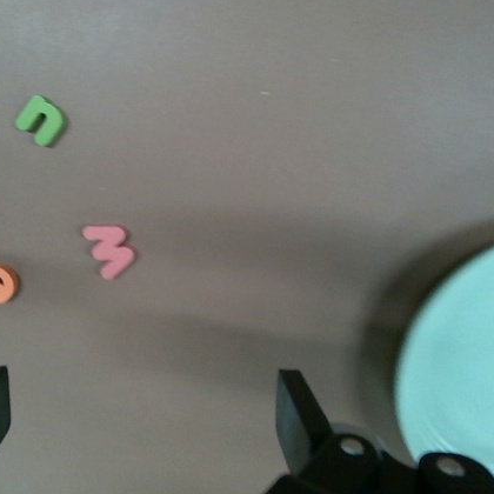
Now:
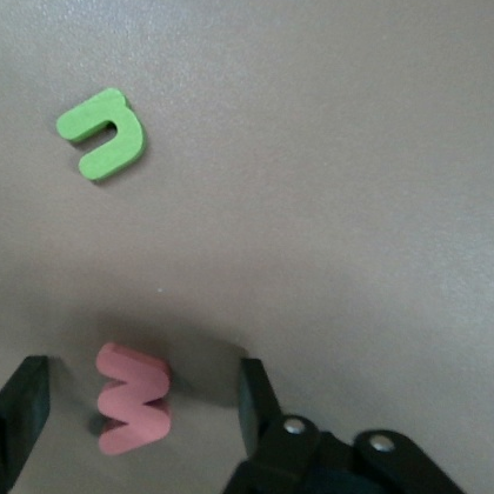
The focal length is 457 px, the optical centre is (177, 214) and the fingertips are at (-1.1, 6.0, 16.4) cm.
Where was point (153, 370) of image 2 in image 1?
[114, 230]
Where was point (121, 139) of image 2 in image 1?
[51, 120]
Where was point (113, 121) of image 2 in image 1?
[43, 112]
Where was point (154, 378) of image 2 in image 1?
[116, 233]
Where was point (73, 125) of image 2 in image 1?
[24, 121]
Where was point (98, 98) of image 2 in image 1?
[31, 103]
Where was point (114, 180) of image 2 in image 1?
[56, 141]
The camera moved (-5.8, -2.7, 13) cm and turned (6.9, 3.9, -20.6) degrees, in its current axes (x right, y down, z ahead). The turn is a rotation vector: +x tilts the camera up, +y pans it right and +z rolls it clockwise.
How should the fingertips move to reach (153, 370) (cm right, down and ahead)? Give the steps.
Match in image 1: (114, 230)
Lens distortion: small
With the camera's turn undone = (114, 230) rotated by (-6.9, -3.9, 20.6) degrees = (70, 256)
Parallax in y = 256 - 370 = -114 px
Pixels from centre = 256 - 214 = 42 px
Depth = (focal length · move down - pixels from centre · move ahead) / parallax = (457 · (-2.7) - 42 · 13) / (-114) = (-1233.9 - 546) / (-114) = -1779.9 / (-114) = 15.6 cm
Right of the camera = (x - centre x) · depth / focal length = (153 - 177) · 15.6 / 457 = -0.8 cm
Down from the camera = (y - centre y) · depth / focal length = (370 - 214) · 15.6 / 457 = 5.3 cm
Offset = (right, down, depth) - fingertips = (-0.8, 5.3, 15.6) - (-1.1, 6.0, 16.4) = (0.3, -0.7, -0.8) cm
Would the fingertips close on that exact spot? yes
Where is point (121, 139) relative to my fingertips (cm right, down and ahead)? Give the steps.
Match in image 1: (51, 120)
Lens distortion: small
With the camera's turn undone = (51, 120) rotated by (-6.9, -3.9, 20.6) degrees = (52, 131)
Parallax in x = 52 - 121 = -69 px
Pixels from centre = 52 - 177 = -125 px
Depth = (focal length · move right - pixels from centre · move ahead) / parallax = (457 · (-5.8) - (-125) · 13) / (-69) = (-2650.6 - (-1625)) / (-69) = -1025.6 / (-69) = 14.9 cm
Right of the camera = (x - centre x) · depth / focal length = (121 - 177) · 14.9 / 457 = -1.8 cm
Down from the camera = (y - centre y) · depth / focal length = (139 - 214) · 14.9 / 457 = -2.4 cm
Offset = (right, down, depth) - fingertips = (-1.8, -2.4, 14.9) - (-1.1, 6.0, 16.4) = (-0.7, -8.4, -1.5) cm
Would the fingertips close on that exact spot? no
